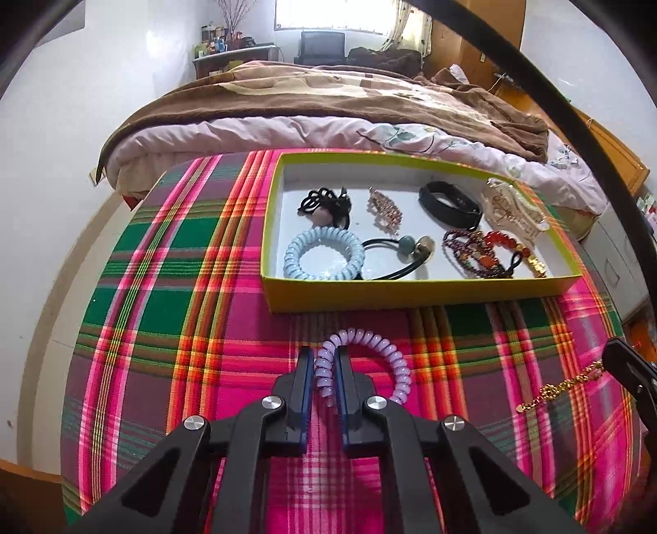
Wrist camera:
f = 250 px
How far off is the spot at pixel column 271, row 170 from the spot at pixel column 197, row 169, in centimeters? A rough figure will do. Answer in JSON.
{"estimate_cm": 10}
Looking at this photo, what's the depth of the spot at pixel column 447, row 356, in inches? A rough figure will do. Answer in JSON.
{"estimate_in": 6}
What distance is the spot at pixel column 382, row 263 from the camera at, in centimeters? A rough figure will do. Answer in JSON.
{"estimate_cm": 18}
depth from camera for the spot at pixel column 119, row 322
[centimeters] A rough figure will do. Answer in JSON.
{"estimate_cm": 14}
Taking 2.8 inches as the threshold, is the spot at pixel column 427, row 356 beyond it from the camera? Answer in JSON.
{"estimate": true}
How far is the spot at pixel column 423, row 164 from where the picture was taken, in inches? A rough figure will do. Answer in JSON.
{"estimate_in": 9}
